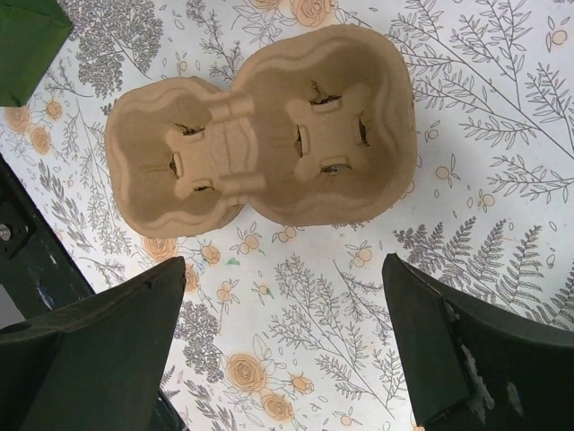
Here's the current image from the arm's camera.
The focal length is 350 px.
Tell me the gap between the fingertips and the brown moulded-cardboard two-cup carrier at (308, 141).
11.6 cm
From the fingertips, how far forward (along the gripper axis) is the green paper bag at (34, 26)?
23.5 cm
How far do I need to slide sideways to line up with the green paper bag?
21.5 cm left
